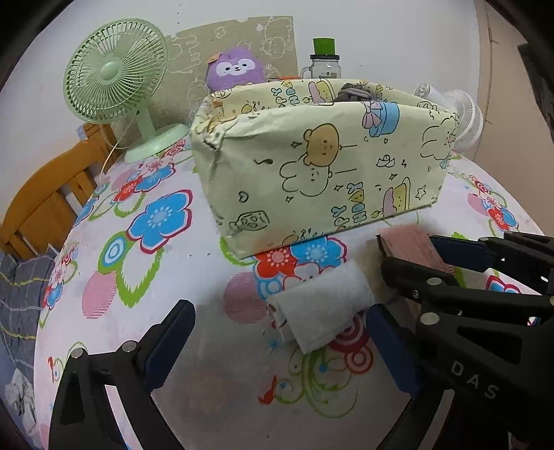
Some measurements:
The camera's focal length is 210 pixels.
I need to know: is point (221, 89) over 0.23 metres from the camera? yep
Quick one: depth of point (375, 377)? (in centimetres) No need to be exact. 9 centimetres
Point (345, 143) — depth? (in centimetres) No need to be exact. 10 centimetres
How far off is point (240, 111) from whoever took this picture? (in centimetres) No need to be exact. 20 centimetres
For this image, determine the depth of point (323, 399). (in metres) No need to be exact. 0.09 metres
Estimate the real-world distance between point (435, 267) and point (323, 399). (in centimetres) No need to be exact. 11 centimetres
